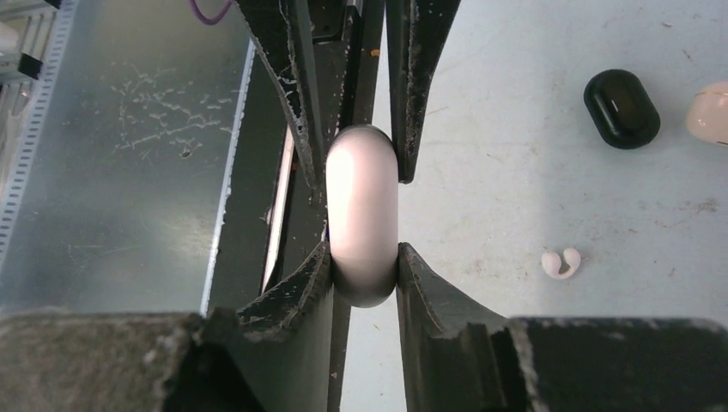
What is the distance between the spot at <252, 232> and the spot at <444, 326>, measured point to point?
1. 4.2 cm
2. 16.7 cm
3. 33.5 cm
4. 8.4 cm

3

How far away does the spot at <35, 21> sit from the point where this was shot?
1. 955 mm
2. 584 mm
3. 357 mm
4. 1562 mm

2

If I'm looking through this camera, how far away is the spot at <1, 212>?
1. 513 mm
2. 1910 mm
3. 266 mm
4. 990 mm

1

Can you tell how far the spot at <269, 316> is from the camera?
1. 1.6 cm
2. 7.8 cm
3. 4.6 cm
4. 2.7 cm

2

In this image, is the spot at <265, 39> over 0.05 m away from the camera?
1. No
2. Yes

2

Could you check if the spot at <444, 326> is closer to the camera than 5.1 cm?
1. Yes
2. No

2

